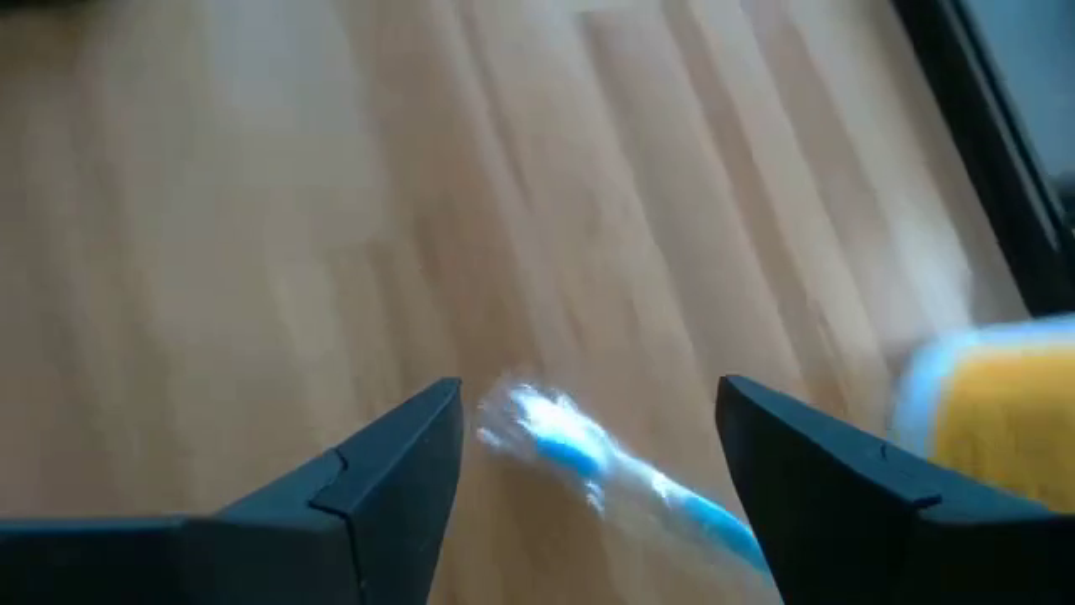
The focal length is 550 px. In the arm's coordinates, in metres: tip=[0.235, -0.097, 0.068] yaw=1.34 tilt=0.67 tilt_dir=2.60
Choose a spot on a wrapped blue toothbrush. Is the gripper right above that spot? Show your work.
Wrapped blue toothbrush: at (578, 452)
Spot straight below the gripper: (525, 417)
Error right in the picture: about 0.018 m
Error up in the picture: about -0.011 m
Picture right, in the arm's axes = (cos(yaw), sin(yaw)) = (cos(1.34), sin(1.34)) = (0.229, 0.973)
Picture up, in the arm's axes = (-sin(yaw), cos(yaw)) = (-0.973, 0.229)
Move = error right * picture right + error up * picture up = 0.018 * (0.229, 0.973) + (-0.011) * (-0.973, 0.229) = (0.015, 0.015) m
Goal = tip + move = (0.235, -0.097) + (0.015, 0.015) = (0.250, -0.082) m
Length of the move = sqrt(0.015^2 + 0.015^2) = 0.021 m
Lined up (within 0.02 m)? 0.021 >= 0.02, so no
